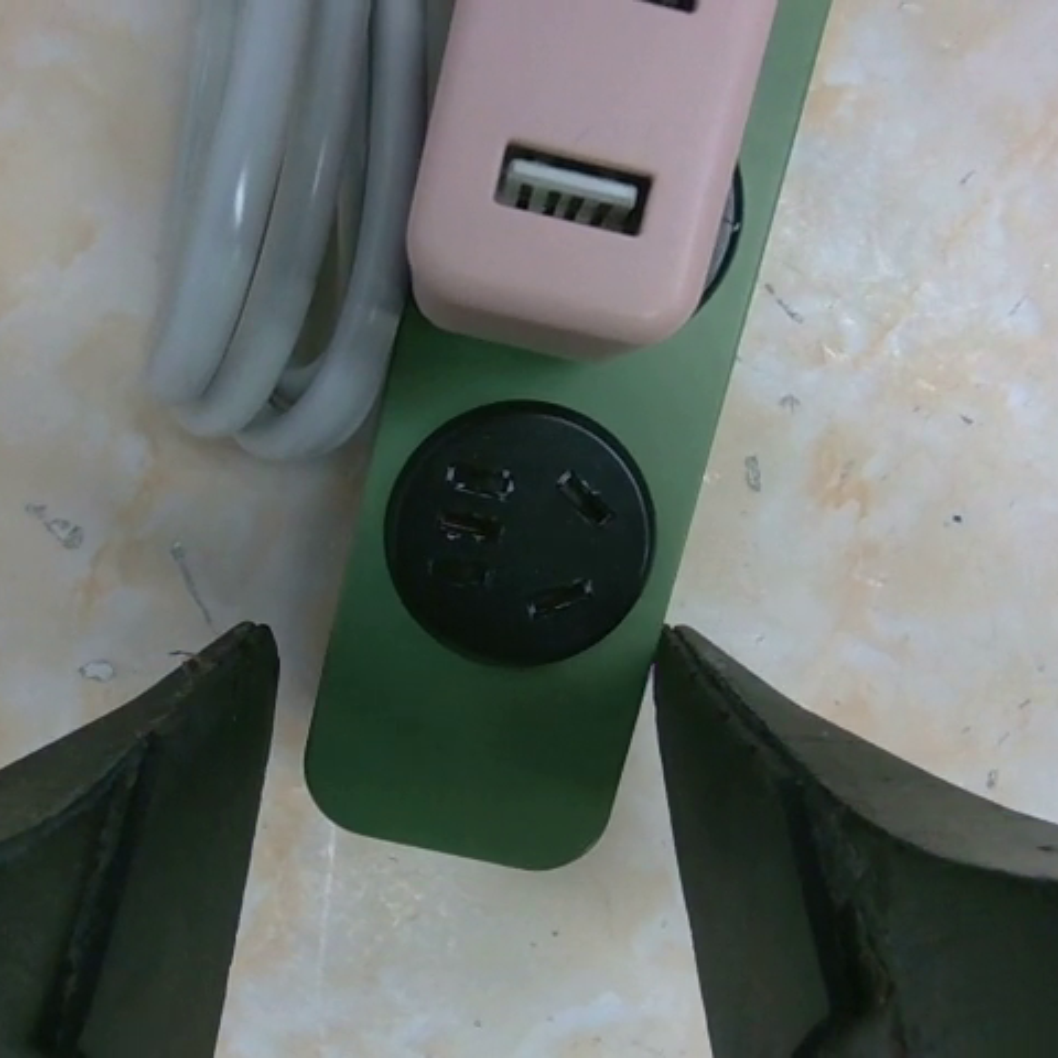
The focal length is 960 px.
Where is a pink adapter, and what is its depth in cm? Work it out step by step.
Position in the image: (594, 93)
Edge pixels: (429, 125), (728, 192)
Size in pixels = sqrt((728 - 429)^2 + (192 - 125)^2) = 306 px
True size: about 2.5 cm
Distance from the camera = focal length * true size / size in pixels = 960 * 2.5 / 306 = 7.8 cm
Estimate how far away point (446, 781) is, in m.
0.136
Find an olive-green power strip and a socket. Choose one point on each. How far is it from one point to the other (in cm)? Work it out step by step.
Olive-green power strip: pixel (470, 732), depth: about 13.4 cm
Socket: pixel (521, 508), depth: about 12.8 cm
Gap in the image plane: about 3.2 cm
Depth gap = 13.4 - 12.8 = 0.6 cm
Distance = sqrt(gap in the image plane^2 + depth gap^2) = sqrt(3.2^2 + 0.6^2) = 3.3 cm
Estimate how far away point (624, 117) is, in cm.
7.6
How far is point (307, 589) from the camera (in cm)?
16.0
